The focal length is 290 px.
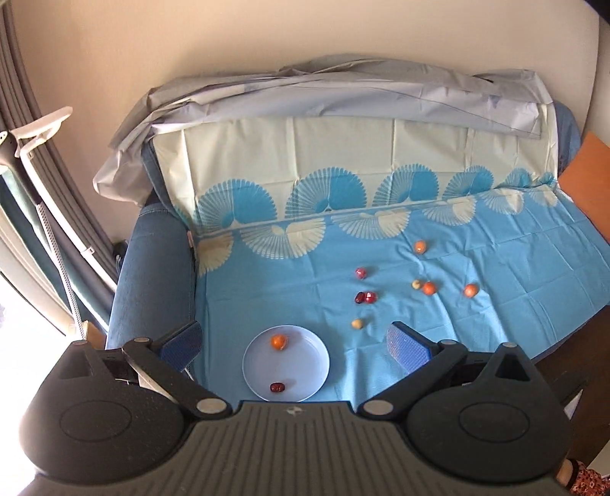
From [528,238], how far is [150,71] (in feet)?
4.73

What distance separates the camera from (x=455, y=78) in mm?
750

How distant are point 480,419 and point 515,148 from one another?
131.1 centimetres

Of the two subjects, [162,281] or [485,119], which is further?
[485,119]

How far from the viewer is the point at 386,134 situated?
2.662 feet

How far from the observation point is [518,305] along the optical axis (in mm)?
651

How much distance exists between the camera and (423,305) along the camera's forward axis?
0.71 m

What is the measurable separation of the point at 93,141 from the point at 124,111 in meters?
0.18

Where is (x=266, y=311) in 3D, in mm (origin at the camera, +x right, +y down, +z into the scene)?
(-82, 149, 741)

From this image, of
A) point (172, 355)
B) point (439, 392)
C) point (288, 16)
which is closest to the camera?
point (439, 392)

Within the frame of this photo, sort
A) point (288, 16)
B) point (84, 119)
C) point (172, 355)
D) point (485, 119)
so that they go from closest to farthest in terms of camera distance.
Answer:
point (172, 355) → point (288, 16) → point (84, 119) → point (485, 119)

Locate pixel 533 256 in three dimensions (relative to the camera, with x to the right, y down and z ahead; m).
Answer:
(0.844, 0.007, 0.752)

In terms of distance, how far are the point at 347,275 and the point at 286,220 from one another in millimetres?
277

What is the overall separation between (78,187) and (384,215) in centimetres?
120.0

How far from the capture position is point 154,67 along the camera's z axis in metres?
0.67

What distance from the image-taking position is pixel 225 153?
2.510 ft

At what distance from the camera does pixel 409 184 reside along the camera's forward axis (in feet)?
3.04

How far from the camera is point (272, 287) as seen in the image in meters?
0.80

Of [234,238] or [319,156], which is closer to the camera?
[319,156]

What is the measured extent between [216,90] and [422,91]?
63.2 cm

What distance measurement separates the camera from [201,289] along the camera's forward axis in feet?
2.63

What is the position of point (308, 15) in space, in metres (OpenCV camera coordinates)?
(0.033, -0.735, 0.639)

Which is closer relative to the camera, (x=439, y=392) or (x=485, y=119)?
(x=439, y=392)
